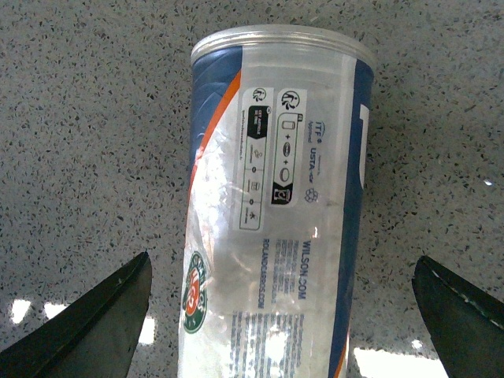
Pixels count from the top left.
The in-plane displacement between the gripper axis and the can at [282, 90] amounts to 1 mm right and 49 mm up.
Looking down the gripper's axis, the fingertips are behind the can by 22 mm.
